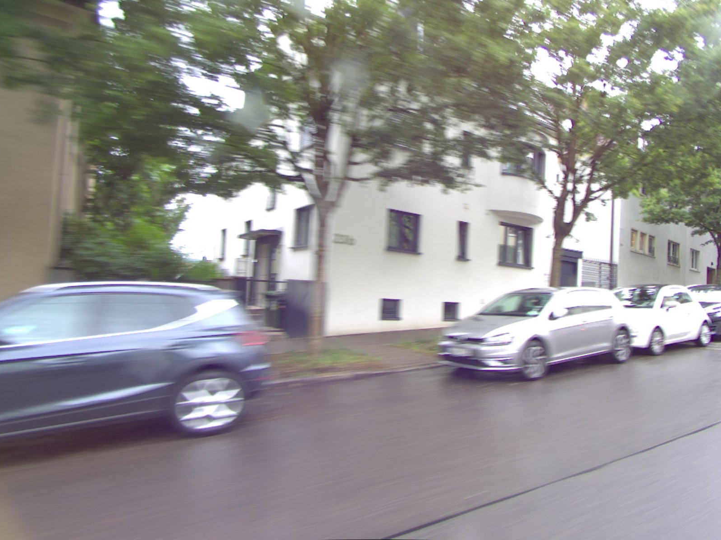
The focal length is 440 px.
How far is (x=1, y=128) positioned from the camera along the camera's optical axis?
9.10 m

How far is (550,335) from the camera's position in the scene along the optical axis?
7177 millimetres

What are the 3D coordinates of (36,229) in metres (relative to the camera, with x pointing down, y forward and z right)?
(-0.79, 9.33, -6.59)

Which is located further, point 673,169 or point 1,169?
point 673,169

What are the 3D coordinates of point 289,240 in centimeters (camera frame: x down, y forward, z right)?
(-90, 1446, -229)

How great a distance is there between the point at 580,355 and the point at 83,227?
1150cm

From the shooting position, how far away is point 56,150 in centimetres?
963

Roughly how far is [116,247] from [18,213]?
1.85 meters

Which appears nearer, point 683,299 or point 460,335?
point 460,335

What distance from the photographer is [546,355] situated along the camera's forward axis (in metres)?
7.26

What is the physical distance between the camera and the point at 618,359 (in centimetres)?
832

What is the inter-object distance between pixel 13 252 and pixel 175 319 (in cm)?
690

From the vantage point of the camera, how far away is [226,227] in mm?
20794

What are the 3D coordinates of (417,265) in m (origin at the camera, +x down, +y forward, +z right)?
(-0.13, 13.71, 1.78)

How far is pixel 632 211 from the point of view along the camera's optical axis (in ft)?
71.5

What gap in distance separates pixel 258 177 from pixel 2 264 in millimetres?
5263

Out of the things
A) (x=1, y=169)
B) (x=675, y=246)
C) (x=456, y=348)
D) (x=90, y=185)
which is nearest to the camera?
(x=456, y=348)

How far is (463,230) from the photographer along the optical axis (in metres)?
14.9

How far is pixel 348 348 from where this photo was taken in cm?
940

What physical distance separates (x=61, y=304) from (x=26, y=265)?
254 inches

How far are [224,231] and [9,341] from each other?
17.7 meters

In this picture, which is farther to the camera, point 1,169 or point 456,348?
point 1,169

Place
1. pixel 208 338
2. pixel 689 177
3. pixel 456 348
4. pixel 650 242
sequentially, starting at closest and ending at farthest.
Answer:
pixel 208 338 < pixel 456 348 < pixel 689 177 < pixel 650 242
